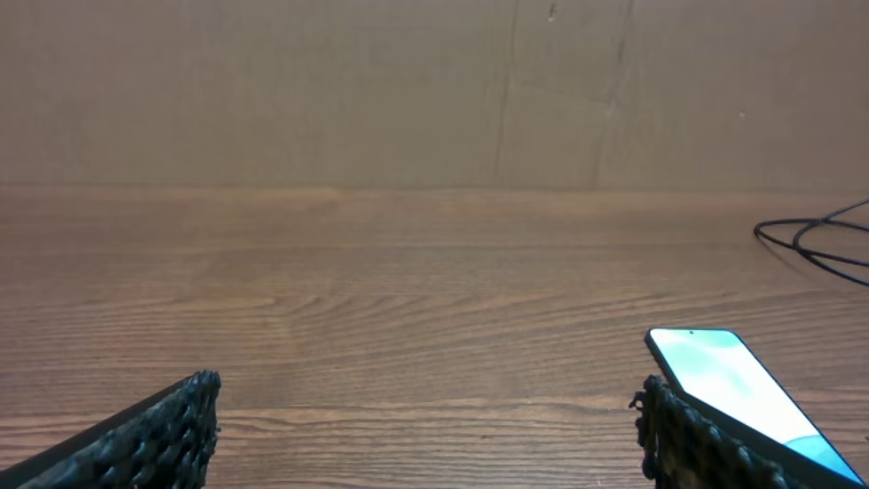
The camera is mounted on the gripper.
Operator: Is the phone seen at (710, 366) left or right of the robot hand?
Robot: right
Operator: How far forward must the end effector still travel before its fingertips draw even with the phone seen at (710, 366) in cm? Leave out the unit.
Robot: 19
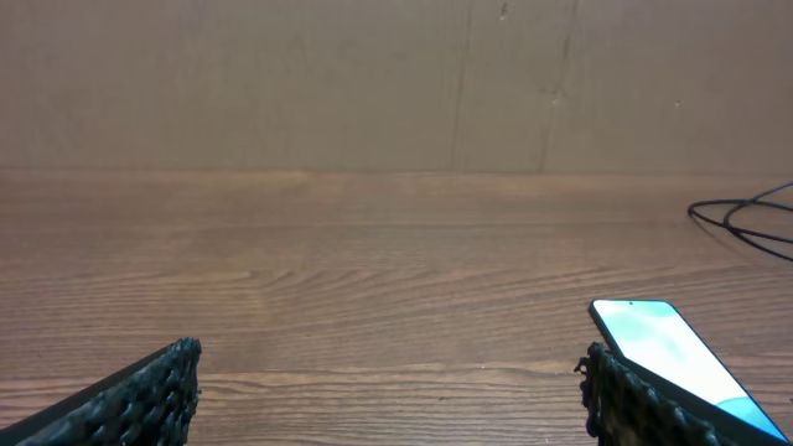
Operator: Is the phone seen at (648, 333) left or right of the robot hand?
Robot: right
Operator: How far forward must the end effector still travel before its fingertips draw even with the phone seen at (648, 333) in cm? Leave out the unit.
Robot: 19
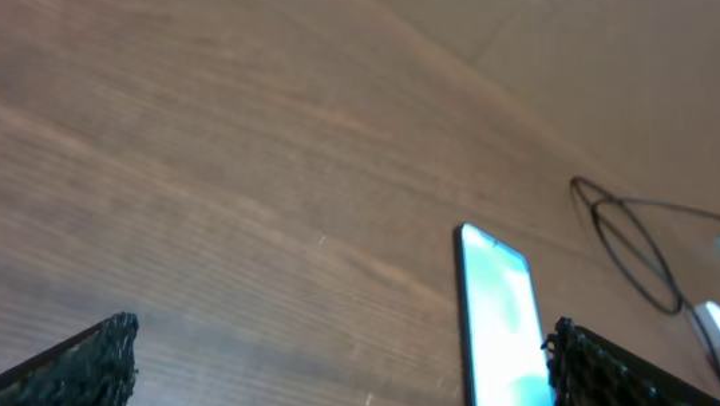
Operator: Is the phone seen at (507, 389) left or right of the robot hand?
Robot: right
Operator: How far forward must the end effector still travel before its fingertips draw even with the phone seen at (507, 389) in cm? Leave out the unit.
Robot: 11
